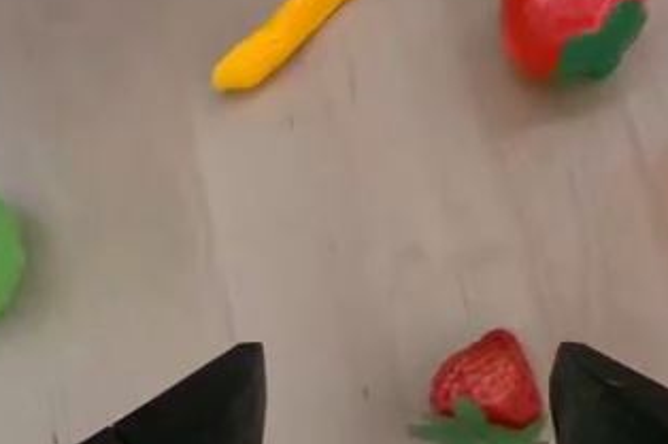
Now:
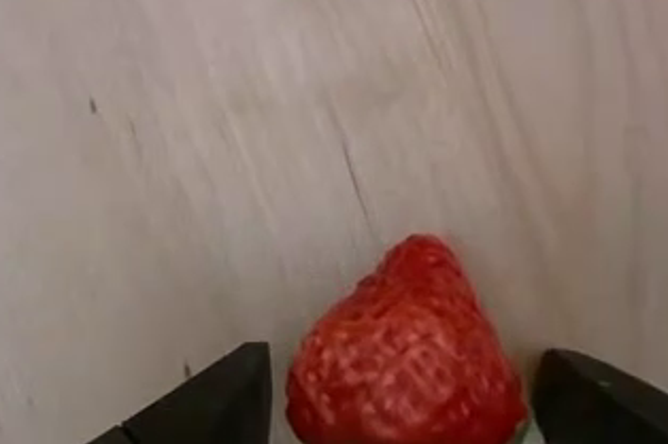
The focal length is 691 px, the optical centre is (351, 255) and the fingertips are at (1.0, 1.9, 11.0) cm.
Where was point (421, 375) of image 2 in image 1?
[502, 379]
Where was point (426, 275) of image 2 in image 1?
[505, 343]
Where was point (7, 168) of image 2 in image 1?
[281, 272]
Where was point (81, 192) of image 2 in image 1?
[321, 289]
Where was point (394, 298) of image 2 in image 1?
[490, 348]
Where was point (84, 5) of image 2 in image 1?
[335, 196]
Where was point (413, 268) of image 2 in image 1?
[499, 339]
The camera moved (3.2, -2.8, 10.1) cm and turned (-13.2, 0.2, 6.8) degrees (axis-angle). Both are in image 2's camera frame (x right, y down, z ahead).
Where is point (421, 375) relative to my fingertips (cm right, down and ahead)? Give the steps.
Same point in image 1: (502, 379)
Lens distortion: small
Without the rotation = (502, 379) rotated by (13.2, -0.2, -6.8) degrees = (502, 200)
Parallax in y = 200 − 375 = -175 px
Pixels from centre = 200 − 255 = -55 px
Depth = (focal length × move down − pixels from centre × move ahead) / parallax = (691 × (-2.8) − (-55) × 10.1) / (-175) = (-1934.8 − (-555.5)) / (-175) = -1379.3 / (-175) = 7.9 cm
Right of the camera = (x − centre x) × depth / focal length = (421 − 351) × 7.9 / 691 = 0.8 cm
Down from the camera = (y − centre y) × depth / focal length = (375 − 255) × 7.9 / 691 = 1.4 cm
From the fingertips = (right, down, depth) − fingertips = (0.8, 1.4, 7.9) − (1.0, 1.9, 11.0) = (-0.2, -0.5, -3.1) cm
Is that point where the fingertips would close? maybe
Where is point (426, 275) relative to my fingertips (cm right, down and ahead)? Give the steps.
Same point in image 1: (505, 343)
Lens distortion: small
Without the rotation = (505, 343) rotated by (13.2, -0.2, -6.8) degrees = (502, 165)
Parallax in y = 165 − 275 = -110 px
Pixels from centre = 165 − 255 = -90 px
Depth = (focal length × move down − pixels from centre × move ahead) / parallax = (691 × (-2.8) − (-90) × 10.1) / (-110) = (-1934.8 − (-909)) / (-110) = -1025.8 / (-110) = 9.3 cm
Right of the camera = (x − centre x) × depth / focal length = (426 − 351) × 9.3 / 691 = 1.0 cm
Down from the camera = (y − centre y) × depth / focal length = (275 − 255) × 9.3 / 691 = 0.3 cm
From the fingertips = (right, down, depth) − fingertips = (1.0, 0.3, 9.3) − (1.0, 1.9, 11.0) = (0.0, -1.6, -1.7) cm
Is that point where the fingertips would close? no
